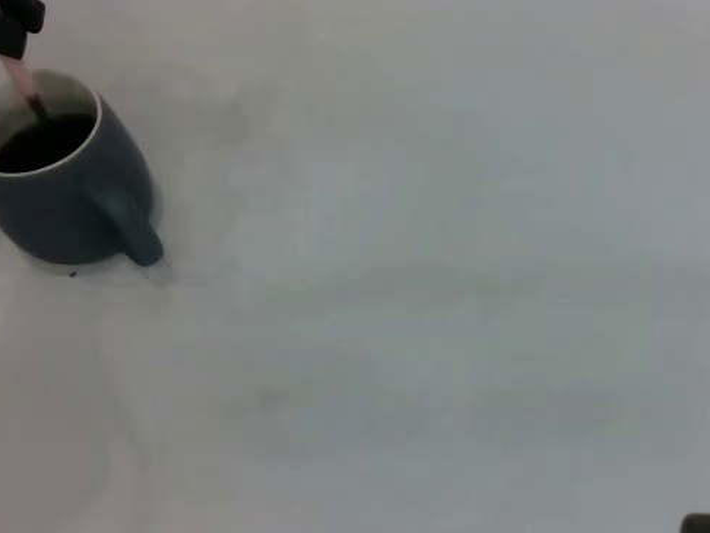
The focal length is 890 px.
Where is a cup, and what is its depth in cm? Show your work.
Pixel: (57, 196)
Opposite edges: (73, 78), (73, 265)
Apparent size = 265 - 78 = 187 px
Actual size ≈ 11.1 cm
Depth = focal length × actual size / apparent size = 890 × 11.1 / 187 = 52.8 cm
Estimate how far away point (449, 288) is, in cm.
55.3
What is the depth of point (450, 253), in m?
0.566
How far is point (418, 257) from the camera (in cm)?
56.4
